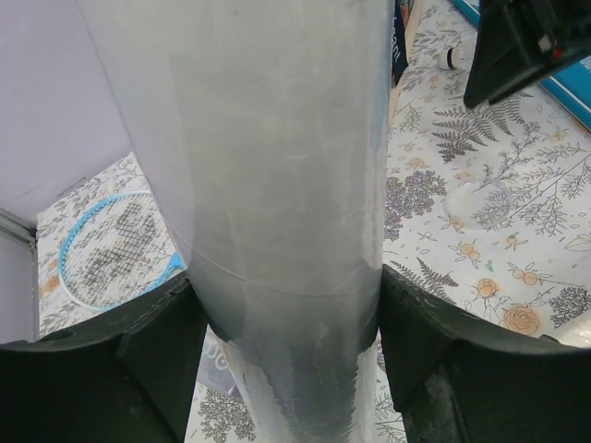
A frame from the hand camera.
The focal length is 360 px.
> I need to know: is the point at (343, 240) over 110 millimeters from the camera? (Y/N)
N
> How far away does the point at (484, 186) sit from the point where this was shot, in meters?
0.397
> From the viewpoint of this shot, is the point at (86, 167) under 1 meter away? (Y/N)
Y
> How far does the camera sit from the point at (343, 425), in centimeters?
14.8
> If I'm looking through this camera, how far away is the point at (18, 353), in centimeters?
4.4
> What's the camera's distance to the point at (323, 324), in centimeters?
10.0
